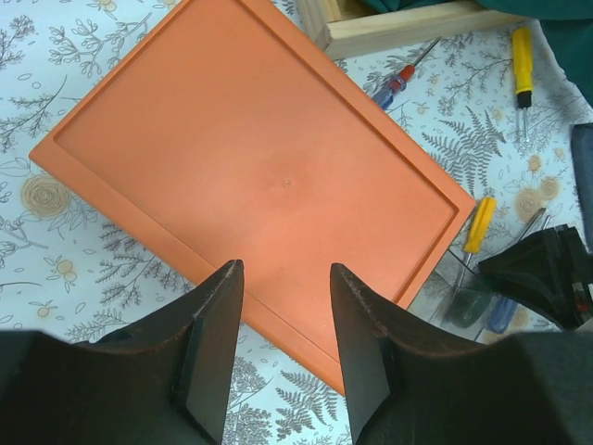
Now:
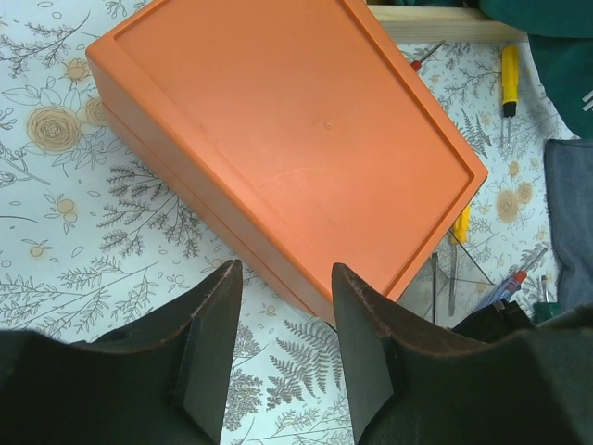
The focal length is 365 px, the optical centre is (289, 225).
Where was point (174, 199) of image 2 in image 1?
hidden
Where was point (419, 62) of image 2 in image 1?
[412, 66]
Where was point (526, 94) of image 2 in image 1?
[545, 77]
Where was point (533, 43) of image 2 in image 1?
[544, 25]
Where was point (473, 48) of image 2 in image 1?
[477, 37]
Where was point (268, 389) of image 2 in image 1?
[277, 421]
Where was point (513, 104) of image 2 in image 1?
[528, 93]
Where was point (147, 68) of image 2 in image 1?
[90, 161]
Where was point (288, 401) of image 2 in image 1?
[299, 431]
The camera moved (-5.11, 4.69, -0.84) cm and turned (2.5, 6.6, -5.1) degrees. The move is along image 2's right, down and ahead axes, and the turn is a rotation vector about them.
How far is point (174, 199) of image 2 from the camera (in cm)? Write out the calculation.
Same point in image 1: hidden, so can't triangulate
Depth ≈ 33.5 cm
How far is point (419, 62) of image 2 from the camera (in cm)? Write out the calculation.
Same point in image 1: (412, 66)
Lens distortion: small
With the camera's turn undone = (412, 66) rotated by (-2.5, -6.6, 5.1) degrees = (377, 99)
Parallax in x = 377 - 419 = -42 px
Pixels from centre = 377 - 289 = 88 px
Depth = (focal length * move right - pixels from centre * move ahead) / parallax = (365 * (-5.11) - 88 * (-0.84)) / (-42) = (-1865.15 - (-73.92)) / (-42) = -1791.23 / (-42) = 42.6 cm
